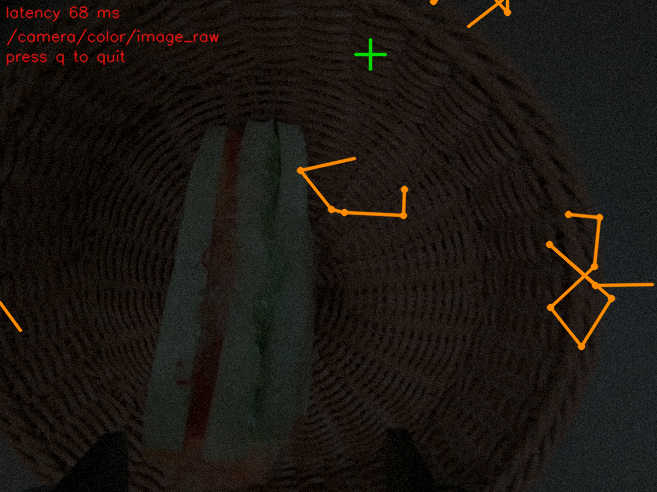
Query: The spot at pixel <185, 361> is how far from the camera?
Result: 0.137 m.
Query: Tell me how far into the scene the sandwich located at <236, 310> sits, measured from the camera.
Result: 0.147 m.
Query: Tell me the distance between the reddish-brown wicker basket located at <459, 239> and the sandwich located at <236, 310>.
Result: 0.125 m.
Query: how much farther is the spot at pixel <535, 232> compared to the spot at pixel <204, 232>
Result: 0.026 m.
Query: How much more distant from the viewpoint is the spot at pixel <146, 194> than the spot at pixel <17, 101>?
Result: 0.047 m.
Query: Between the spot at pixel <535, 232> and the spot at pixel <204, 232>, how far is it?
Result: 0.137 m.
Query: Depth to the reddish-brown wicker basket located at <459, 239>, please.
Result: 0.225 m.
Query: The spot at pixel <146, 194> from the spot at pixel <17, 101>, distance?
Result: 0.068 m.
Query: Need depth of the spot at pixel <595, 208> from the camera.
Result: 0.232 m.
